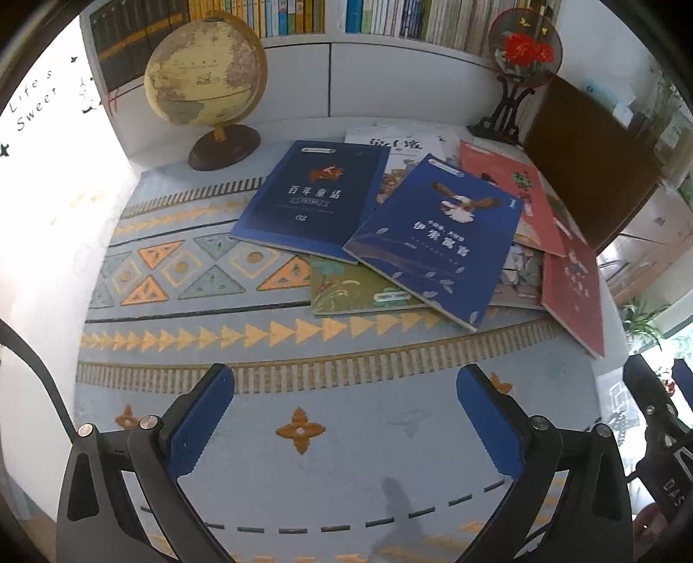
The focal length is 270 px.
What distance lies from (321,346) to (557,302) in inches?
11.41

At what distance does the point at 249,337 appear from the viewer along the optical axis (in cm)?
24.7

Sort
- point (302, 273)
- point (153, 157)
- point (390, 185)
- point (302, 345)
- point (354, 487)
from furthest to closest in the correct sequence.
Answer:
point (153, 157) > point (390, 185) > point (302, 273) > point (302, 345) > point (354, 487)

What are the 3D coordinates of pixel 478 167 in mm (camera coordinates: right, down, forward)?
(216, -194, 356)

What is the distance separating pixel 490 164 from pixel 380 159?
0.195m

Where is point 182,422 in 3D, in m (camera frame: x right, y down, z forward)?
(-0.052, 0.043, 0.066)

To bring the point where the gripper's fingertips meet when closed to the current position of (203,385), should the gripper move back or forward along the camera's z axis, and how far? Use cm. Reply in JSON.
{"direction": "back", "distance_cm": 4.4}

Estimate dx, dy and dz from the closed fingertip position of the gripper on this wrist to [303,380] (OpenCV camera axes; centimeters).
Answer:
(-3.6, 4.9, 10.0)

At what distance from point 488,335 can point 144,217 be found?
50.1 cm

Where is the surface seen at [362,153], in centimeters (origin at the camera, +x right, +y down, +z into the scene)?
(2.9, -20.6, 36.7)

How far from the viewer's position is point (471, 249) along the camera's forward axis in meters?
0.277

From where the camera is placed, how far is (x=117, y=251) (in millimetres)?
290

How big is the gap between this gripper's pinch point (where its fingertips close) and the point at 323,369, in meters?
0.114

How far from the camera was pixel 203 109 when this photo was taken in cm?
25.9

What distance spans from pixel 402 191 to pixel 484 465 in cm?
33.0

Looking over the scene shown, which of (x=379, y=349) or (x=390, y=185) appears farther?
(x=390, y=185)

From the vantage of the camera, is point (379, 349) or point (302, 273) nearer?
point (379, 349)

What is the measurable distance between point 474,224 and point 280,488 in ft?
1.153

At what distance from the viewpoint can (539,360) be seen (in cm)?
24.2

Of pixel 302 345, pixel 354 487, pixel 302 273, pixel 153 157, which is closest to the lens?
pixel 354 487

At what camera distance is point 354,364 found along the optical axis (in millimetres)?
240

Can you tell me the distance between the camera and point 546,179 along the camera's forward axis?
46.6 cm

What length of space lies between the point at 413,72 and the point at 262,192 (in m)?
0.388

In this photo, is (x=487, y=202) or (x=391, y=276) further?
(x=487, y=202)

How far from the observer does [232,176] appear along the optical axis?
36.1cm

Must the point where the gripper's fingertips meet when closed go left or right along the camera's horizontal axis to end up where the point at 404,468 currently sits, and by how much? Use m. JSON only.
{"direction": "right", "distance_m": 0.055}

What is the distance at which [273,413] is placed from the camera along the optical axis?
214 millimetres
